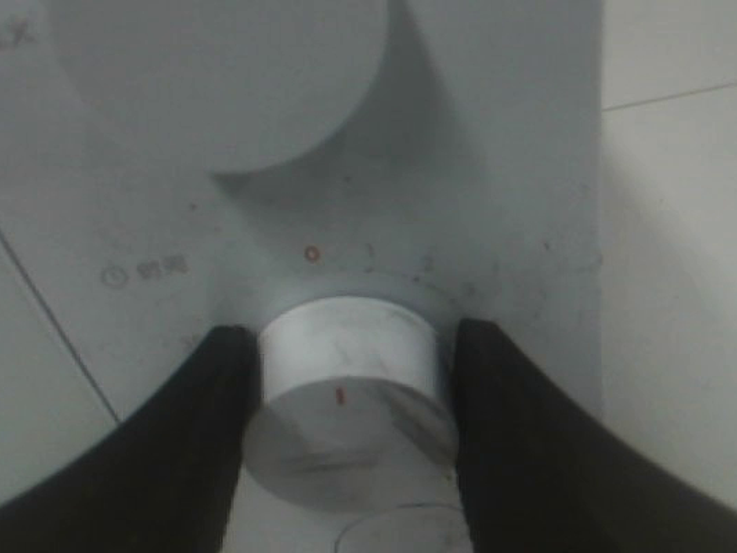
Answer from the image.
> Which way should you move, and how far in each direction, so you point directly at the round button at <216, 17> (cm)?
1.4 cm to the left, 6.4 cm up
